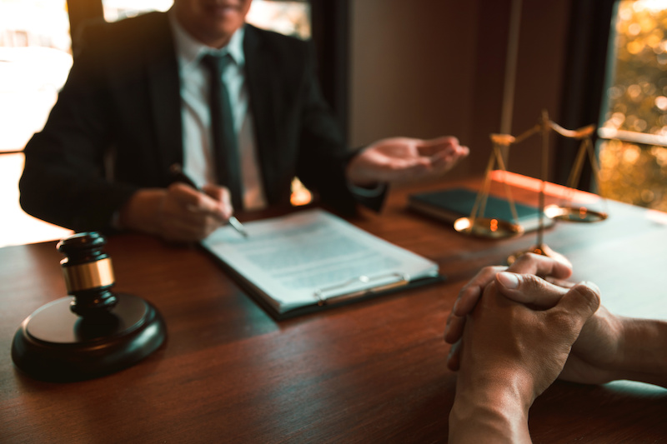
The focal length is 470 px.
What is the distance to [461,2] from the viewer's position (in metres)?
3.69

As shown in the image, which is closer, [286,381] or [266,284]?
[286,381]

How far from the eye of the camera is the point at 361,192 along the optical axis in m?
1.36

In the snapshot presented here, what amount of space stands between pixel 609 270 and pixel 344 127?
2572mm

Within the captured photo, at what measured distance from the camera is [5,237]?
9.89 ft

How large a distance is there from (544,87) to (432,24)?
1.00 meters

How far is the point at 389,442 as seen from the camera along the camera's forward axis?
19.2 inches

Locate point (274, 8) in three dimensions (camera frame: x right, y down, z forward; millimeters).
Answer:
(-365, -1326, 2926)

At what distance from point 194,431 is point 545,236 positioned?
0.94 meters

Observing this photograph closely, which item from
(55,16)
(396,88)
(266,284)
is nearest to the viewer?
(266,284)

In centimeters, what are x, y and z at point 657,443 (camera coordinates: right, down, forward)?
(33, 23, 48)

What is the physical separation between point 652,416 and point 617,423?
46mm

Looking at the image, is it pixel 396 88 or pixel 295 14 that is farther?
pixel 396 88

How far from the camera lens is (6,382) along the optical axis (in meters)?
0.59

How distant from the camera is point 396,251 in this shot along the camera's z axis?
1.00 m

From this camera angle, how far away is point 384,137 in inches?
141

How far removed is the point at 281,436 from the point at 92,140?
1.31 m

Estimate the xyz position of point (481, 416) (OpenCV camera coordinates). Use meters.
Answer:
(0.14, 0.18, 0.45)

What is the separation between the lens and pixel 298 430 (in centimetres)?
51

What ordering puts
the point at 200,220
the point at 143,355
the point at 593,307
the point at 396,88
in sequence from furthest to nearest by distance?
the point at 396,88 → the point at 200,220 → the point at 143,355 → the point at 593,307

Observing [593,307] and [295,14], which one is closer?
[593,307]

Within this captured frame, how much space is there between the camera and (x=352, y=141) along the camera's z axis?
3.44 metres

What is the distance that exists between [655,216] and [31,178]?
5.50ft
